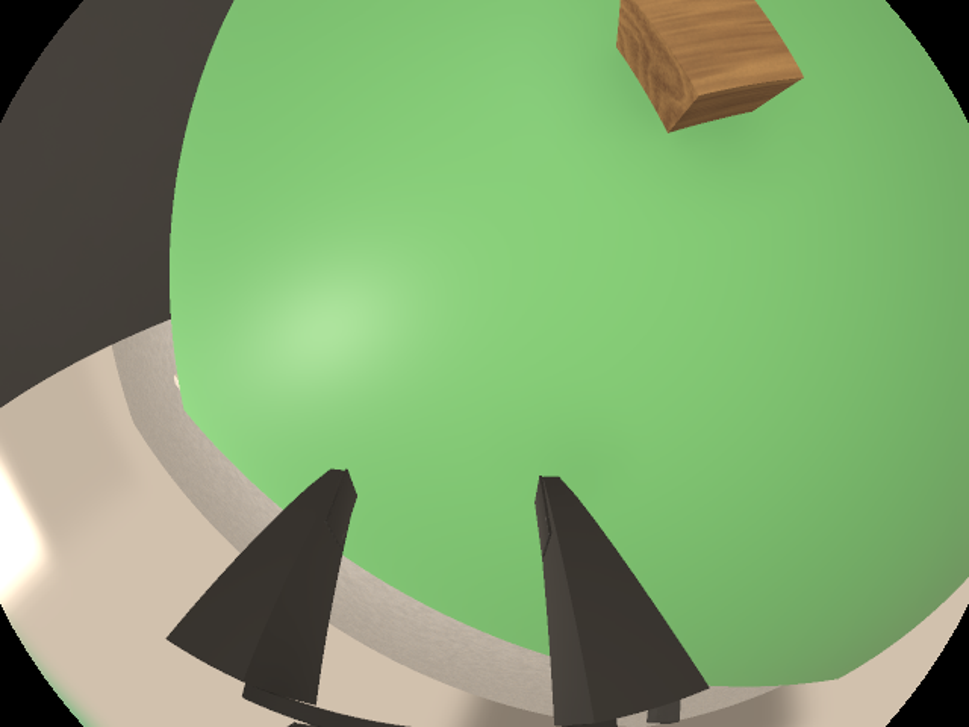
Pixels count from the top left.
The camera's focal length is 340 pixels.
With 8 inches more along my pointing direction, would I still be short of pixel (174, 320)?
no
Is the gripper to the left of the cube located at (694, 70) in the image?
yes
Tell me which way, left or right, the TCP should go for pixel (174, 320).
Left, no doubt.
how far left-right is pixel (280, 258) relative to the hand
It comes to 0.091 metres left.
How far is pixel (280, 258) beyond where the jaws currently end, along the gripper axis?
Approximately 0.070 metres.
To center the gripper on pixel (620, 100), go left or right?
Right, judging by the image.
